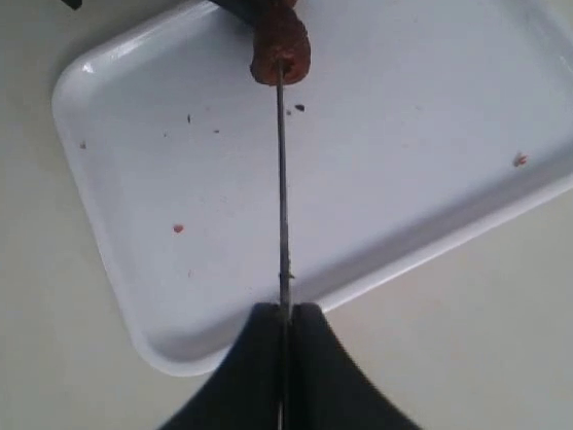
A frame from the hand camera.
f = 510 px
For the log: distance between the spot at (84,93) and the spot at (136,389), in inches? Around 6.7 inches.
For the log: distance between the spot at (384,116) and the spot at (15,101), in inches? Around 8.6 inches.
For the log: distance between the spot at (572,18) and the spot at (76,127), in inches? Around 10.7 inches.
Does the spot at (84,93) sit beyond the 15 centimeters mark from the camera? Yes.
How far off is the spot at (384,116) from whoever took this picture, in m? Around 0.260 meters.
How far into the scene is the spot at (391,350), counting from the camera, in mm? Around 230 millimeters.
